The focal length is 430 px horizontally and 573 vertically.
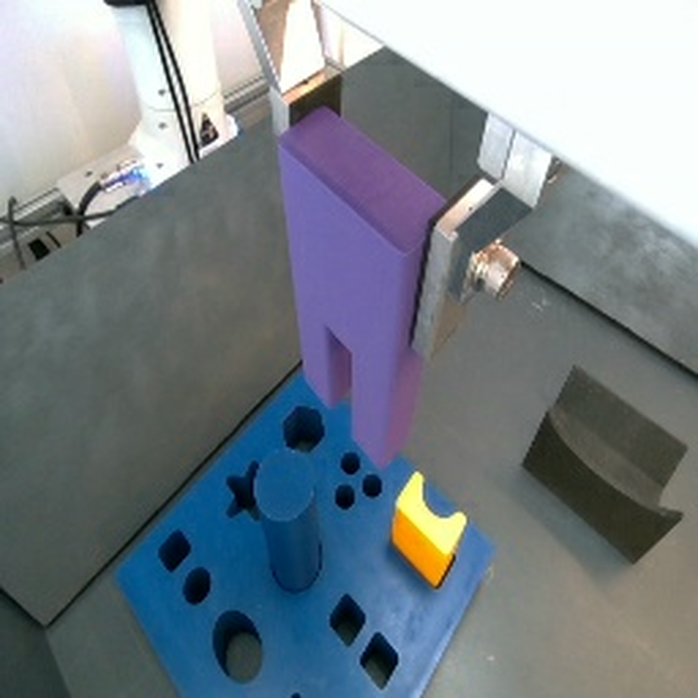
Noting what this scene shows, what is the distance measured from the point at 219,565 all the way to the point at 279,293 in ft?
0.797

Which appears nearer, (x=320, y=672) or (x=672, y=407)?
(x=320, y=672)

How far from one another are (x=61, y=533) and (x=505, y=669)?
0.401 metres

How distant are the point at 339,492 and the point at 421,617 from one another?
4.22 inches

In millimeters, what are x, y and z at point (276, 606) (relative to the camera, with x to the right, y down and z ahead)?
(-51, 153, 339)

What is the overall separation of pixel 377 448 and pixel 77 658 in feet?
1.140

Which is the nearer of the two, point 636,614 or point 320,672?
point 320,672

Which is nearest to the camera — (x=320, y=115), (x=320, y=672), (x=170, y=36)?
(x=320, y=115)

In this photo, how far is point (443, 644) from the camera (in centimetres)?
32.5

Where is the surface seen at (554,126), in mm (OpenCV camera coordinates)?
(35, -27, 69)

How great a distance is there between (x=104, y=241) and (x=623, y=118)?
0.439m

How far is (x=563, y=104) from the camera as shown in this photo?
0.218ft

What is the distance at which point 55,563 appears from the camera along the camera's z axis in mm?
377

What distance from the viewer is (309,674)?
0.315 meters

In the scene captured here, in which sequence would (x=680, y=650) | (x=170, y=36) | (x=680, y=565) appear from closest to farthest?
(x=680, y=650)
(x=680, y=565)
(x=170, y=36)

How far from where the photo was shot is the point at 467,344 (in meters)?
0.545

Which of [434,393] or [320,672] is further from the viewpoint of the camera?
[434,393]

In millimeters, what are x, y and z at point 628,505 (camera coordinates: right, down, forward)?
(259, 104, 380)

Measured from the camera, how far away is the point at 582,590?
0.393 metres

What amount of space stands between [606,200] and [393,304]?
0.573 m

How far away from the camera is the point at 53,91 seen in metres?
0.752

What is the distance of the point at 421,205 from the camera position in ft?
0.397

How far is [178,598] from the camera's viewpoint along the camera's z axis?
0.342 metres
